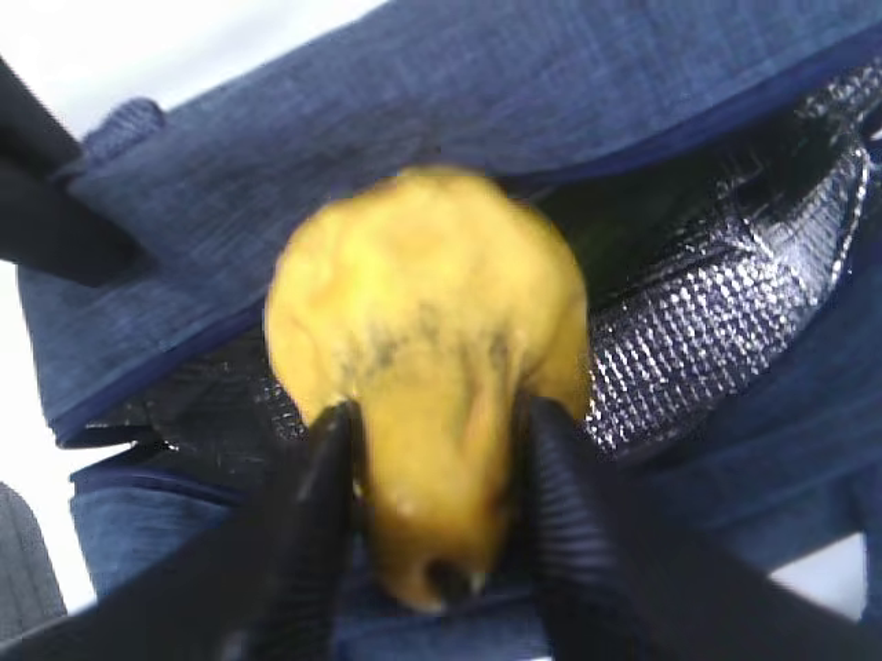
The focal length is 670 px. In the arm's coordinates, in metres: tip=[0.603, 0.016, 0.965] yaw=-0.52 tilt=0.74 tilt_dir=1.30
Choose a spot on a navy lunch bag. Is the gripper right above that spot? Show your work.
Navy lunch bag: at (484, 81)
Where the gripper would land: (437, 447)
Gap right in the picture ≈ 0.013 m
Gap up in the picture ≈ 0.059 m
Picture right, in the arm's axes = (cos(yaw), sin(yaw)) = (cos(-0.52), sin(-0.52)) = (0.868, -0.497)
Picture up, in the arm's axes = (-sin(yaw), cos(yaw)) = (0.497, 0.868)
Move = gap right × picture right + gap up × picture up = 0.013 × (0.868, -0.497) + 0.059 × (0.497, 0.868) = (0.041, 0.045) m
New position = tip + move = (0.603, 0.016) + (0.041, 0.045) = (0.644, 0.061) m
Distance to move = √(0.041² + 0.045²) = 0.061 m
Lined up (within 0.02 m)? 0.061 ≥ 0.02, so no
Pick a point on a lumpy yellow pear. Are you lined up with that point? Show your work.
Lumpy yellow pear: at (414, 302)
Where the gripper would land: (437, 447)
Gap right in the picture ≈ 0.001 m
Gap up in the picture ≈ 0.020 m
Picture right, in the arm's axes = (cos(yaw), sin(yaw)) = (cos(-0.52), sin(-0.52)) = (0.868, -0.497)
Picture up, in the arm's axes = (-sin(yaw), cos(yaw)) = (0.497, 0.868)
Move = gap right × picture right + gap up × picture up = 0.001 × (0.868, -0.497) + 0.020 × (0.497, 0.868) = (0.011, 0.017) m
New position = tip + move = (0.603, 0.016) + (0.011, 0.017) = (0.614, 0.033) m
Distance to move = √(0.011² + 0.017²) = 0.02025 m
Lined up (within 0.02 m)? 0.02025 ≥ 0.02, so no
